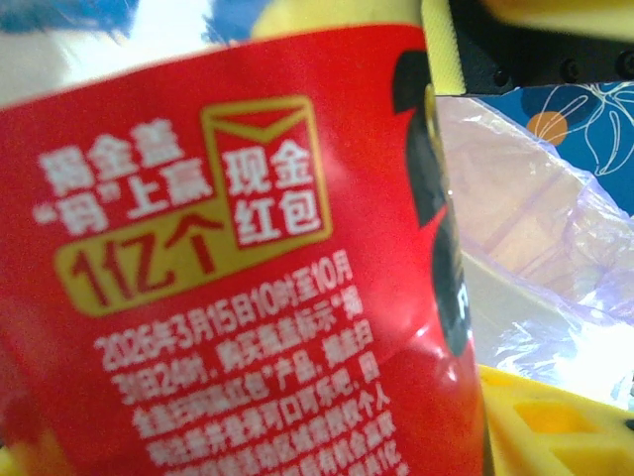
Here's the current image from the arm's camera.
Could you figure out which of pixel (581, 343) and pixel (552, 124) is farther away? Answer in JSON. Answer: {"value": "pixel (552, 124)"}
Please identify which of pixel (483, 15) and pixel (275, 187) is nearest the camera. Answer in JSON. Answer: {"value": "pixel (275, 187)"}
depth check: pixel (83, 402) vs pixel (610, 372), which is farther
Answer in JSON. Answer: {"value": "pixel (610, 372)"}
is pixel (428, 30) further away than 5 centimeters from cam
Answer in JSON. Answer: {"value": true}
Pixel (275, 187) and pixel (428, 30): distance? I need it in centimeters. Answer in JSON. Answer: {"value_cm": 9.1}
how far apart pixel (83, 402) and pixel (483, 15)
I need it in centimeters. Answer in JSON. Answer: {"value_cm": 13.4}
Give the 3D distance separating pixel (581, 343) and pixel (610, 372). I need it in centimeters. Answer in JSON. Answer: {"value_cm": 4.1}
